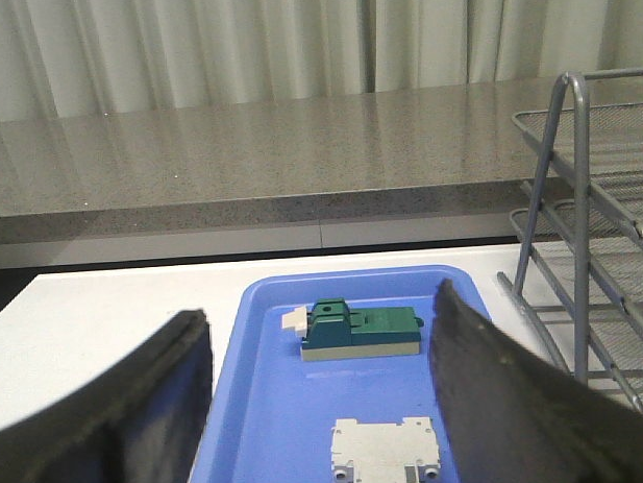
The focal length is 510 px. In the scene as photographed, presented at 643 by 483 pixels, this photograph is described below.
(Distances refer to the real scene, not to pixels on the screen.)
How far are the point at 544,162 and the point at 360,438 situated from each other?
29.0 centimetres

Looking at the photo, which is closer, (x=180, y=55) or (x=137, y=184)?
(x=137, y=184)

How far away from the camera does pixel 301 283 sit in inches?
24.24

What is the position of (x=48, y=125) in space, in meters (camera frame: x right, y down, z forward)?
(-0.664, -0.282, 1.241)

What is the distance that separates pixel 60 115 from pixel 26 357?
0.906m

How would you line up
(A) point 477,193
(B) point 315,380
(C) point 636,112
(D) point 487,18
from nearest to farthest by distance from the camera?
(B) point 315,380 → (C) point 636,112 → (A) point 477,193 → (D) point 487,18

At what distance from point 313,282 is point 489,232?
26.9cm

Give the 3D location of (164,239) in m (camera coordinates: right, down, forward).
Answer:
(-0.225, -0.003, 0.732)

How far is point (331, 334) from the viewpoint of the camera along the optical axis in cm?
51.4

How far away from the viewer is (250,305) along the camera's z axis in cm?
58.5

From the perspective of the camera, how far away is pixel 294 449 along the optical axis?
436mm

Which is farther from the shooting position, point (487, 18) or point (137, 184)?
point (487, 18)

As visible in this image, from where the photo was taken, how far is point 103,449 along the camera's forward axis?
7.1 cm

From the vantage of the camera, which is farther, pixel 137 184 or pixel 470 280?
pixel 137 184

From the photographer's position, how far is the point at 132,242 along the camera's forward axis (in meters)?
0.736

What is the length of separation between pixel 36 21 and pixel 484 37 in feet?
3.468

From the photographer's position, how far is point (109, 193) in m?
0.765

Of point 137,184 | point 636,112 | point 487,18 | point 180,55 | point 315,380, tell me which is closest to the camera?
point 315,380

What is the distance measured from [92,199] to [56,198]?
6.3cm

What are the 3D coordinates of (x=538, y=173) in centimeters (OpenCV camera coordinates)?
(20.3, -6.4, 47.9)

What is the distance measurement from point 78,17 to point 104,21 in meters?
0.088

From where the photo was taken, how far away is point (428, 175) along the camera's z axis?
0.710 meters

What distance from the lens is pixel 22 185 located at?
0.841m
